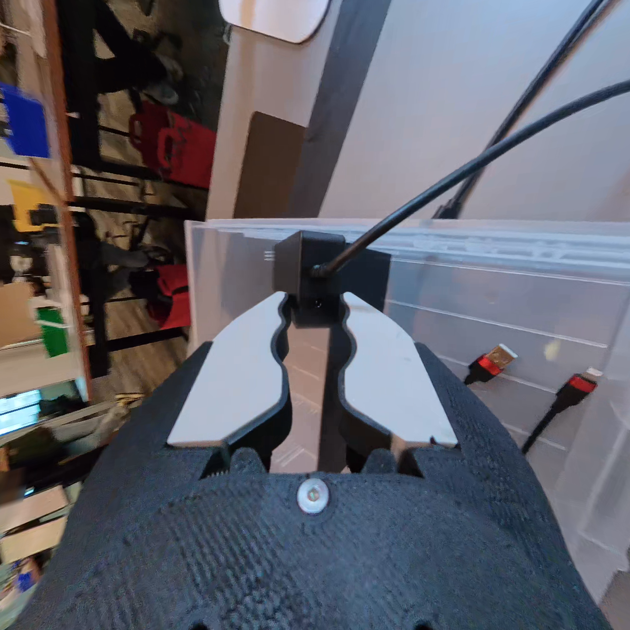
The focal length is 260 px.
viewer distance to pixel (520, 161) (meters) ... 0.157
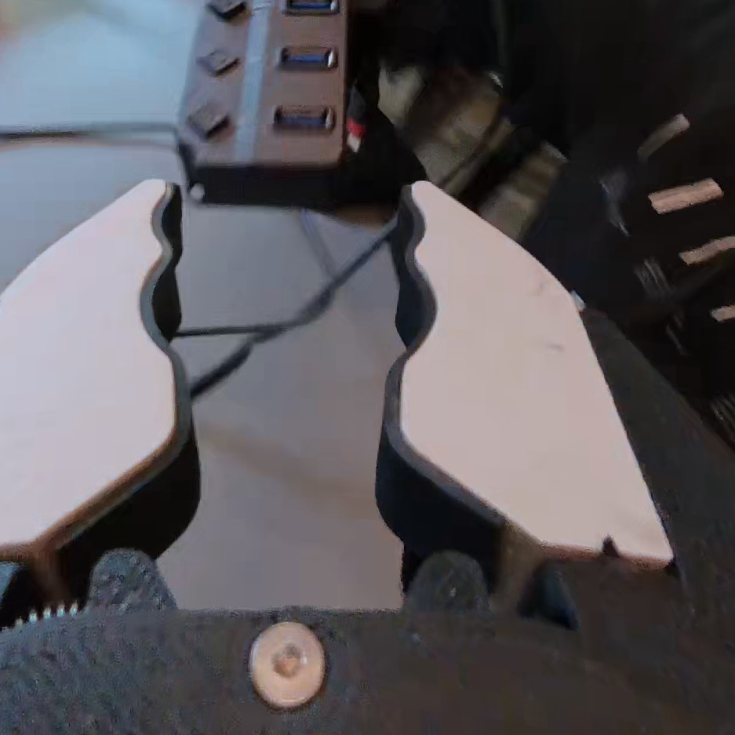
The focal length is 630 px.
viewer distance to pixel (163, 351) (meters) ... 0.084
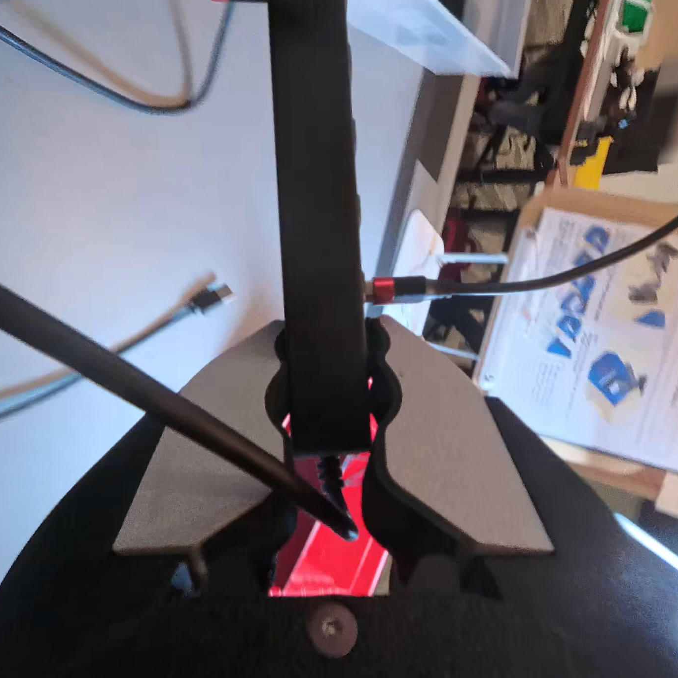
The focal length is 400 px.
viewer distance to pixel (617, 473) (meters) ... 0.502
